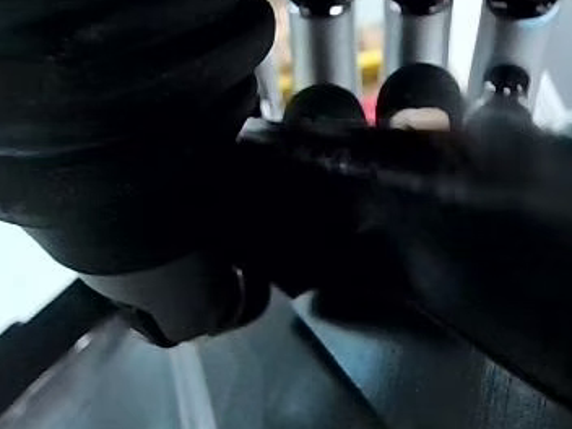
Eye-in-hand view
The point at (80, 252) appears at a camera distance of 8 cm.
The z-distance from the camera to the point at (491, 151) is 6 cm.
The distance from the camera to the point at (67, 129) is 7 cm.
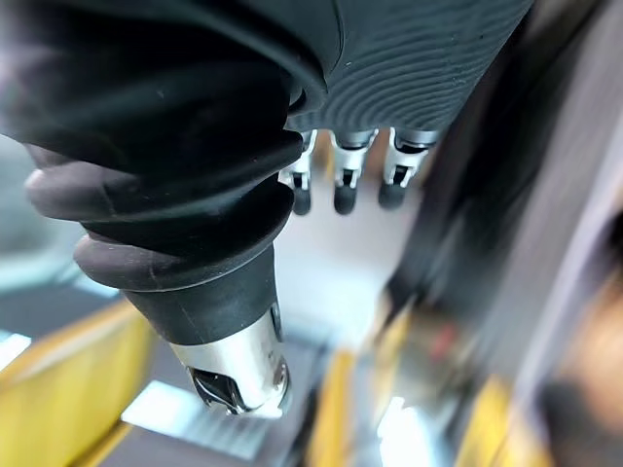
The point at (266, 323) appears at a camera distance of 10 cm.
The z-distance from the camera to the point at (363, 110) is 9 cm.
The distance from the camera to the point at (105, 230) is 6 cm.
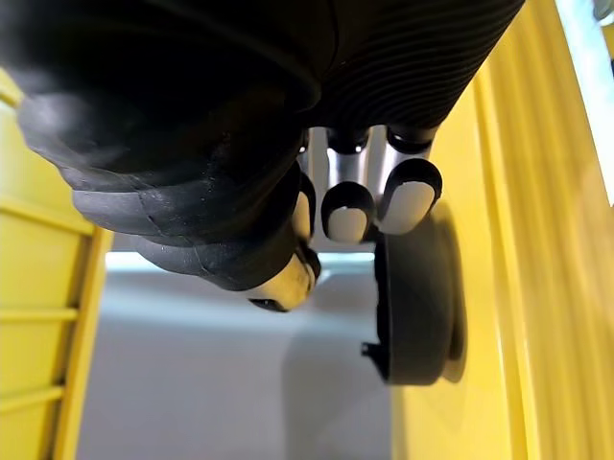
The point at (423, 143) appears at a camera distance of 11 cm.
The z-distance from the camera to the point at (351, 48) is 6 cm.
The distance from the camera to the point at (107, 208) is 6 cm.
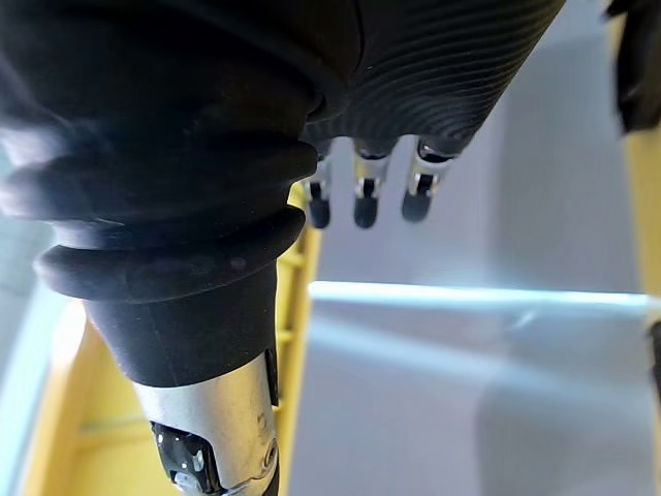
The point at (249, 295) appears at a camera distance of 8 cm.
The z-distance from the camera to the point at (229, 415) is 9 cm.
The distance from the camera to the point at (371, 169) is 16 cm.
